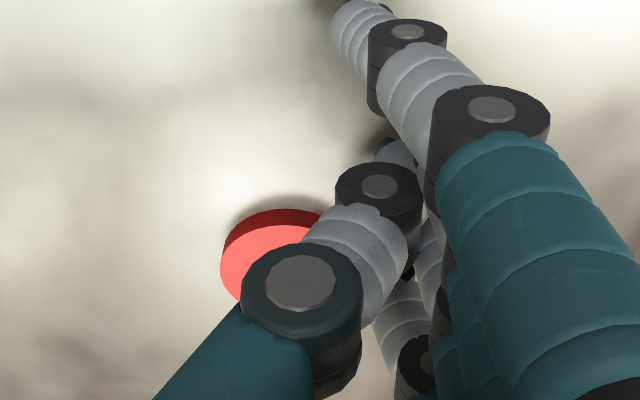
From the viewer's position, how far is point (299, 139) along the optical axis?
6.67 inches

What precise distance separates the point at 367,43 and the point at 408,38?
1.1 centimetres

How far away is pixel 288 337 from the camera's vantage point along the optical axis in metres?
0.088

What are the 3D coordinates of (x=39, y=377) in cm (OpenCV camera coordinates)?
(-14.3, 9.0, 26.2)

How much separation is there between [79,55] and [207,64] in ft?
0.122

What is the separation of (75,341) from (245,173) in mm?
133

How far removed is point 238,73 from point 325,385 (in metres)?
0.096

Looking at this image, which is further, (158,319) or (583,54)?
(158,319)

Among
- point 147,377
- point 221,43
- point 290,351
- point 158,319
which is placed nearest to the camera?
point 290,351

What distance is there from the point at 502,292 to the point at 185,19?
121 mm

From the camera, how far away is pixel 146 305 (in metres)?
0.225

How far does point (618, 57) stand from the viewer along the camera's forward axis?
15.0cm

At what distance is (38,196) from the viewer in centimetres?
18.6

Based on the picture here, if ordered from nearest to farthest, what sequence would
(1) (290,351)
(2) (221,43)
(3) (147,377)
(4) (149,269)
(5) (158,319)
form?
(1) (290,351)
(2) (221,43)
(4) (149,269)
(5) (158,319)
(3) (147,377)

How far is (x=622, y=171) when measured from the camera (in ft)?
0.580

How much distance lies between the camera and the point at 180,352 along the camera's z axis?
24.7 cm

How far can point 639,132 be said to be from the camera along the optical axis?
167 mm

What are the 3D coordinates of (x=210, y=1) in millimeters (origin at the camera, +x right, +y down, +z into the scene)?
(-30, -54, 141)

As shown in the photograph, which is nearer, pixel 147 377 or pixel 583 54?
pixel 583 54

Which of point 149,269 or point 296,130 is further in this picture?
point 149,269

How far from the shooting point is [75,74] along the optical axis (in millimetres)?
155

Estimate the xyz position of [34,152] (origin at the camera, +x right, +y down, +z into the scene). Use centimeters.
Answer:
(-9.6, -1.6, 17.3)

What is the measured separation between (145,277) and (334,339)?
0.472 ft
